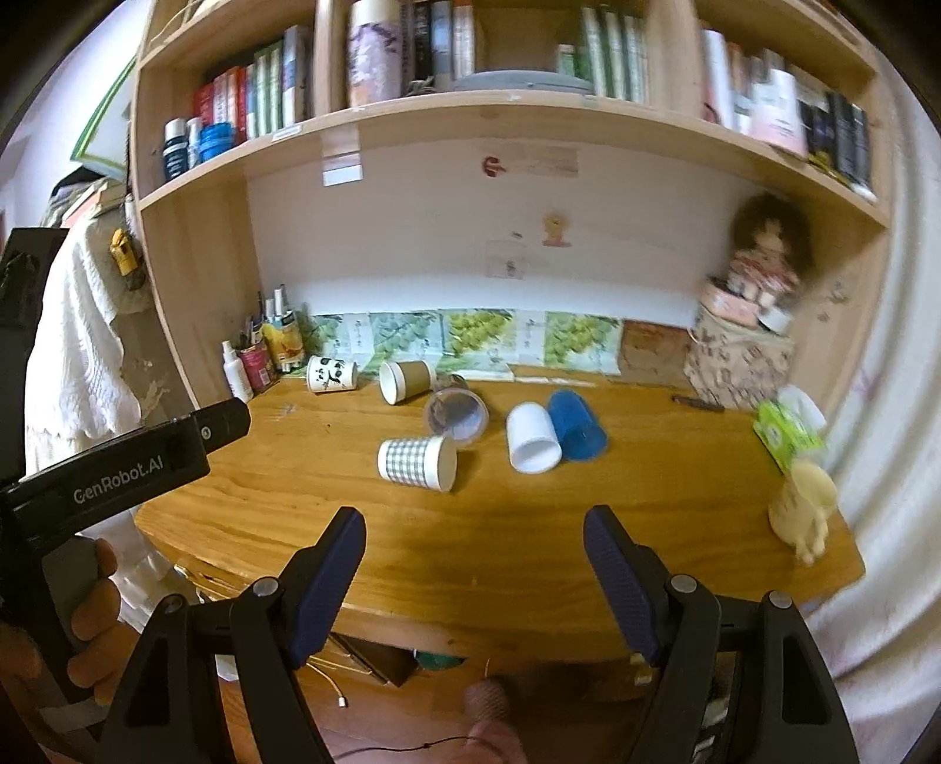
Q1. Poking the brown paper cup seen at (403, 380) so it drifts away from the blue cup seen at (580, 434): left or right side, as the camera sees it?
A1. Right

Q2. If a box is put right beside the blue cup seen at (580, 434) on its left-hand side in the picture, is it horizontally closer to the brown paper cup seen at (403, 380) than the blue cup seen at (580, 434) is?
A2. Yes

